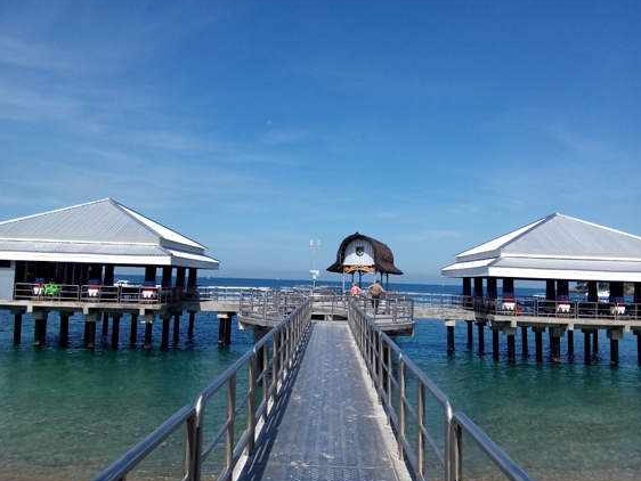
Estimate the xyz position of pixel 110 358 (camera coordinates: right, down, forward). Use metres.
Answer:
(-9.90, 5.56, 26.36)

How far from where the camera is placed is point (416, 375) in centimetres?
504

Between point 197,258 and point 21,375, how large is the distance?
1319 cm

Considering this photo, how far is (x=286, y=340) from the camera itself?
1139cm

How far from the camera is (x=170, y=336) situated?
3876 cm

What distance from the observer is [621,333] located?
1068 inches

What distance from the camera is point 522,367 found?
2757cm

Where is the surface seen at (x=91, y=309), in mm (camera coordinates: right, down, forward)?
(-11175, 3378, 27391)

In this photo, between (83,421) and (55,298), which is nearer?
(83,421)

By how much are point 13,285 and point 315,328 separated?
656 inches

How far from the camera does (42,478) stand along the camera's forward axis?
11.0 meters

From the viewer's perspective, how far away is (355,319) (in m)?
18.0

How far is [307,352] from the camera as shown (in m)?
14.1

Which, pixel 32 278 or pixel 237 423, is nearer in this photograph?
pixel 237 423

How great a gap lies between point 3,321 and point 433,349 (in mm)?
37774

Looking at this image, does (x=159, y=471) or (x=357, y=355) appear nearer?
(x=159, y=471)

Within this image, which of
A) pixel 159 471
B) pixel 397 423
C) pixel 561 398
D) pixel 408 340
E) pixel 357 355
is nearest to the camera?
pixel 397 423

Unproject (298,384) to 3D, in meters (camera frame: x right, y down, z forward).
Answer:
(-0.41, 2.64, 10.21)

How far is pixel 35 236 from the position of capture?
29500 millimetres

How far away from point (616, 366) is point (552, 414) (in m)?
12.9

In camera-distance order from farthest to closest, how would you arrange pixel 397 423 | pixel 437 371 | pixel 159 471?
pixel 437 371 > pixel 159 471 > pixel 397 423

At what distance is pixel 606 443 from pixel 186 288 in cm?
2450

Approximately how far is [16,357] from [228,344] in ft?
35.6
